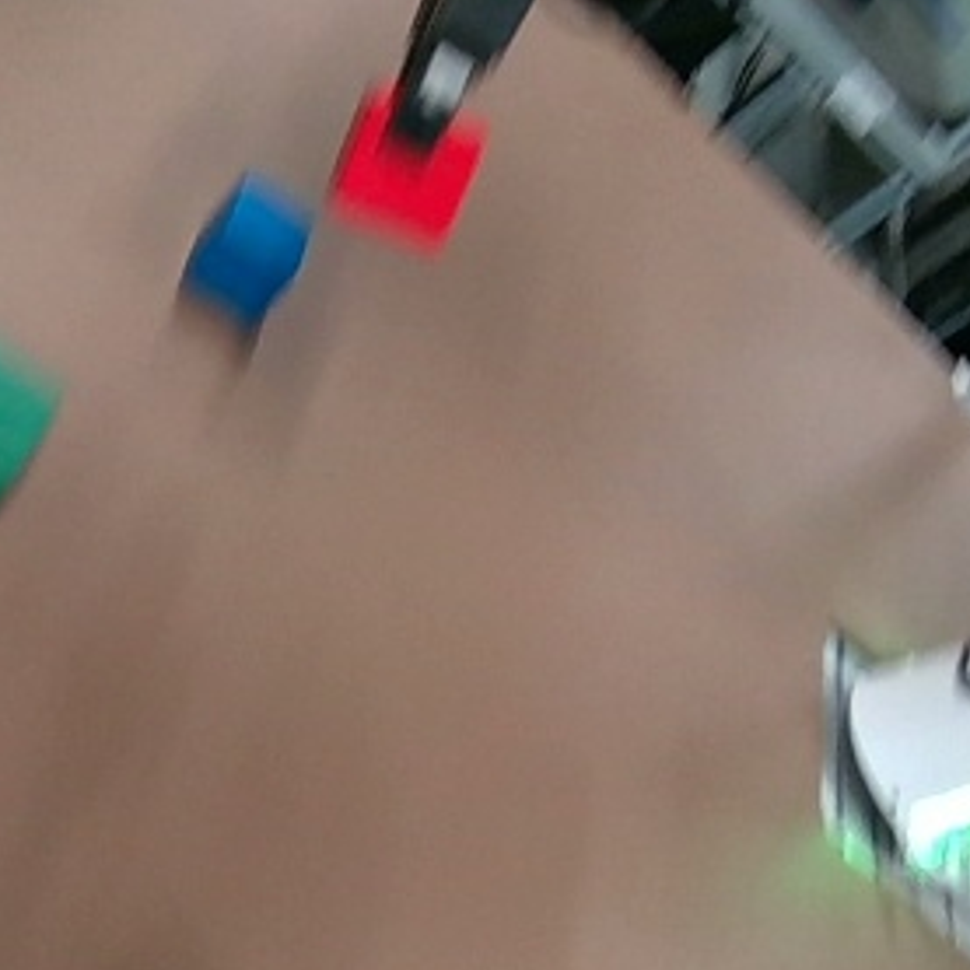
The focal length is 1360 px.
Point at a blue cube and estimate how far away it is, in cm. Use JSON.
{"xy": [246, 257], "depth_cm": 74.7}
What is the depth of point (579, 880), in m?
0.73
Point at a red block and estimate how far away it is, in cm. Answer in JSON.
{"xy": [386, 187], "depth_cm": 59.5}
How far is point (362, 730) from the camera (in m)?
0.69
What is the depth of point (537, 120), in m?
1.17
